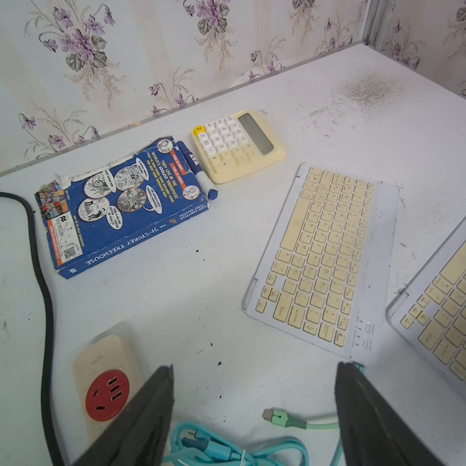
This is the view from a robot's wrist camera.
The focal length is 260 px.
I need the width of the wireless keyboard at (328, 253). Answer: 147mm
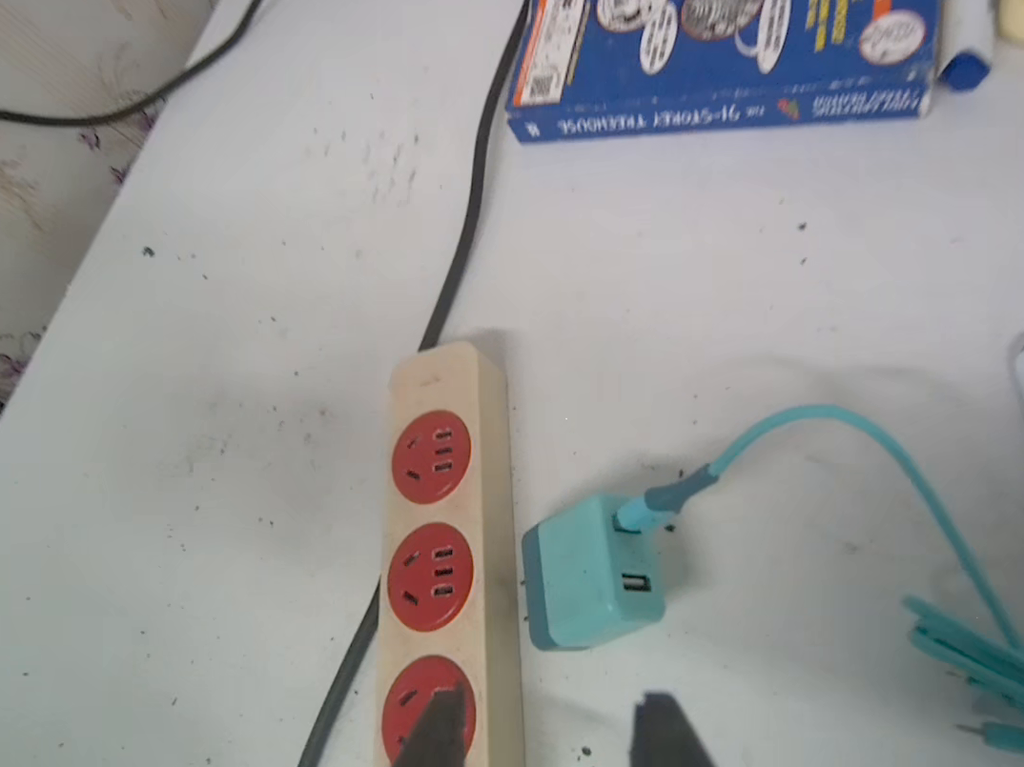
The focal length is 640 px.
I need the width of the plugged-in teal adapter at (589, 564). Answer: 48mm
